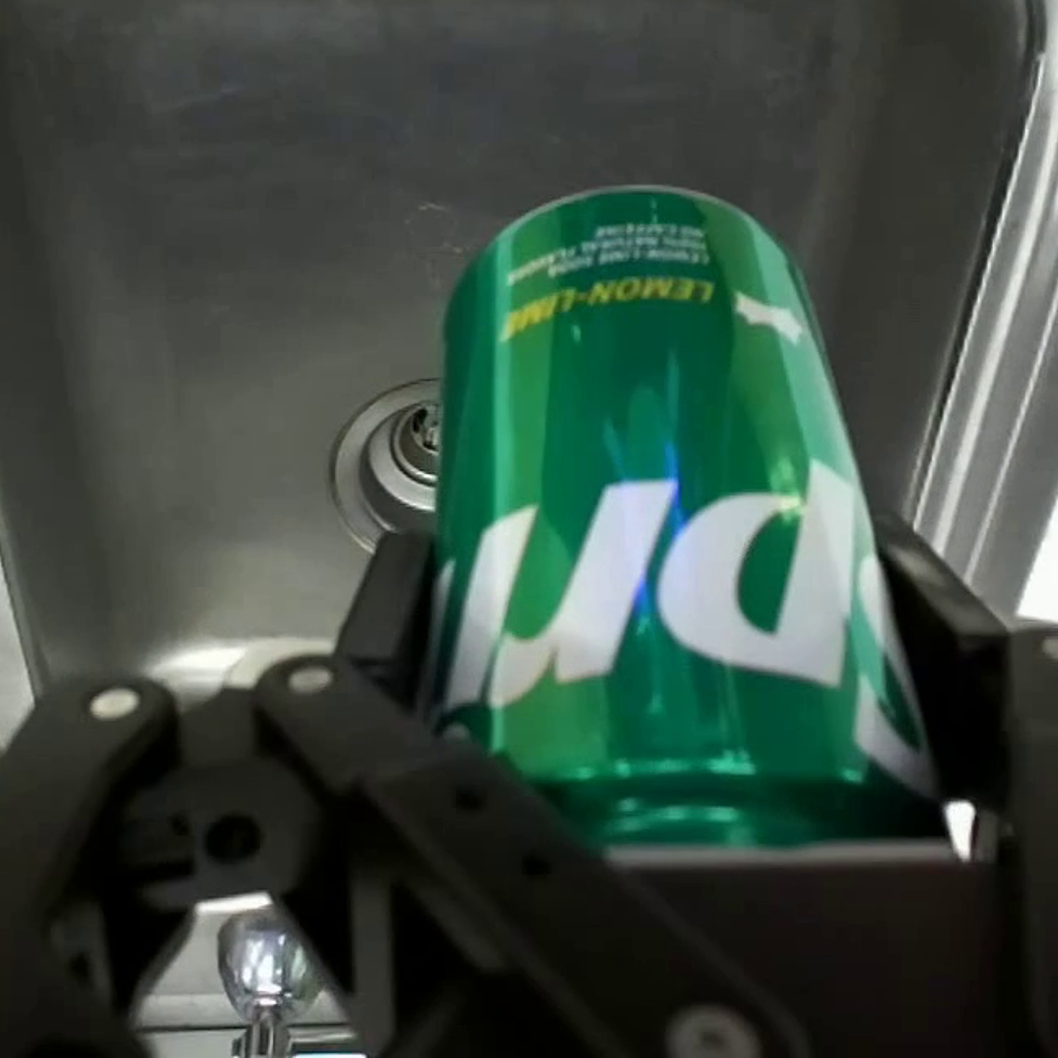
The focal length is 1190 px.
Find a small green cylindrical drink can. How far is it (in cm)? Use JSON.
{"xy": [669, 659], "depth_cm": 12.3}
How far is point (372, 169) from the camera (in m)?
0.513
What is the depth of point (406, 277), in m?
0.542
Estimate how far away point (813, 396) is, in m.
0.150
